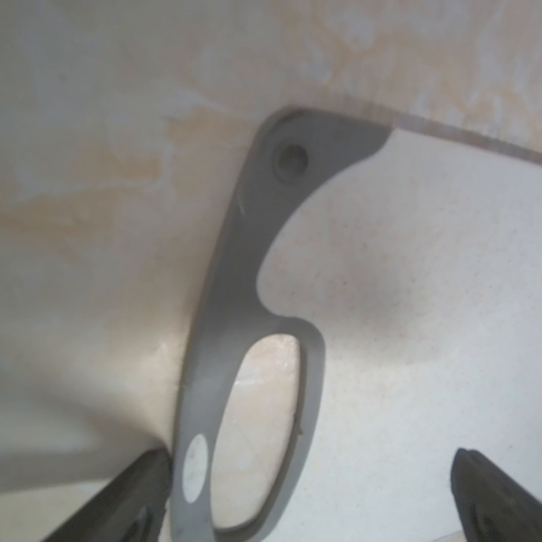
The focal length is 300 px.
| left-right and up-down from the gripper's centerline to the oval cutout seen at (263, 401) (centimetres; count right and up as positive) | [-1.0, 1.5] |
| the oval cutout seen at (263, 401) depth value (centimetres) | 9.2 |
